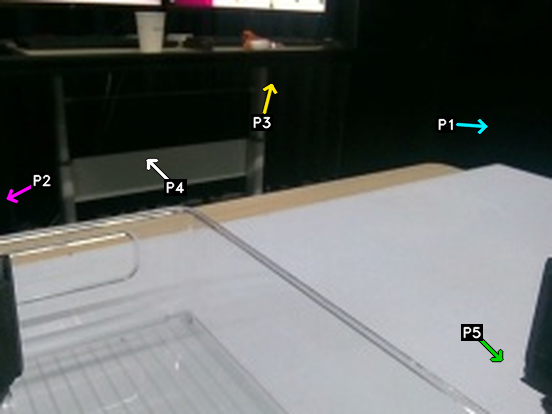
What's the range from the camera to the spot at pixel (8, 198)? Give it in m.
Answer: 1.34 m
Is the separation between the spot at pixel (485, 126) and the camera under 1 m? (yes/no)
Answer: No
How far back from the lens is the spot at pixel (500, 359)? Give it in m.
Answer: 0.33 m
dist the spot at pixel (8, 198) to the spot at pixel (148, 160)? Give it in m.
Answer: 0.65 m
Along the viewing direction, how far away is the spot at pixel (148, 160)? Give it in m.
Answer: 1.93 m
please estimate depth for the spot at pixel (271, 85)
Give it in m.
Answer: 2.44 m
